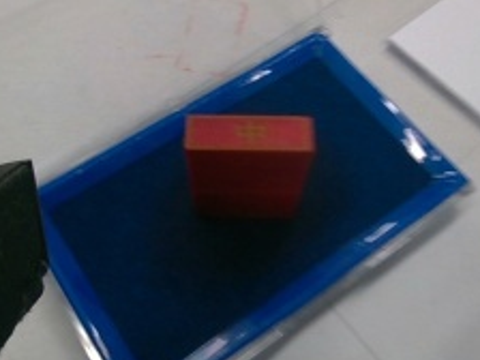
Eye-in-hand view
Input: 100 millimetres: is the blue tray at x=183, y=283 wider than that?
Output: Nope.
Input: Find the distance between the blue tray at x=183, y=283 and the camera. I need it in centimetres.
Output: Roughly 14.6 centimetres.
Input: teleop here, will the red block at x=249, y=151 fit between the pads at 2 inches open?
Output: Yep.
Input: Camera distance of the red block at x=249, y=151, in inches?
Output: Roughly 4.9 inches.
